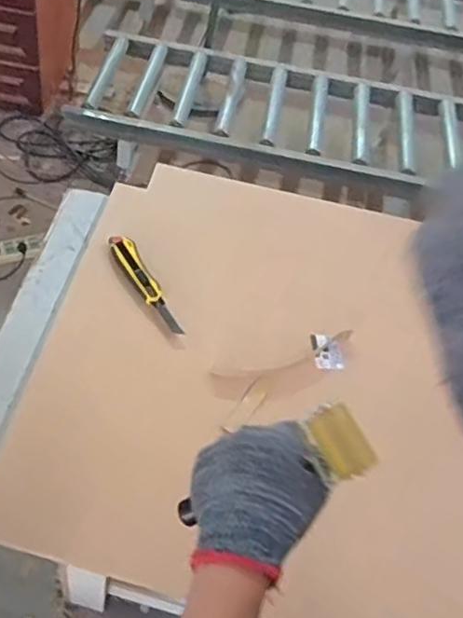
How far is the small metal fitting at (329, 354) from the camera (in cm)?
89.8
